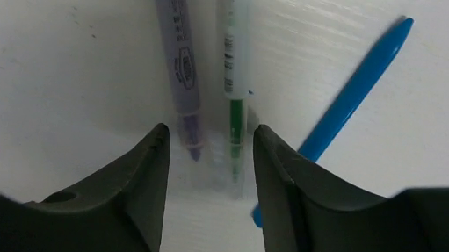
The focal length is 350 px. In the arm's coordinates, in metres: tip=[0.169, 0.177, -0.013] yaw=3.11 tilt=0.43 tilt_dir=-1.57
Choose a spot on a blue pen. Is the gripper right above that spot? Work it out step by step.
Blue pen: pixel (386, 48)
Spot straight below the gripper: (211, 125)
Gap right in the image: about 0.069 m
Gap up in the image: about 0.036 m
Image right, in the arm's axes = (cos(yaw), sin(yaw)) = (cos(3.11), sin(3.11)) = (-1.000, 0.032)
Image up, in the arm's axes = (-sin(yaw), cos(yaw)) = (-0.032, -1.000)
Move = gap right * image right + gap up * image up = 0.069 * (-1.000, 0.032) + 0.036 * (-0.032, -1.000) = (-0.070, -0.034) m
New position = tip + move = (0.169, 0.177) + (-0.070, -0.034) = (0.099, 0.143) m
Distance to move = sqrt((-0.070)^2 + (-0.034)^2) = 0.078 m
Lined up (within 0.02 m)? 0.078 >= 0.02, so no
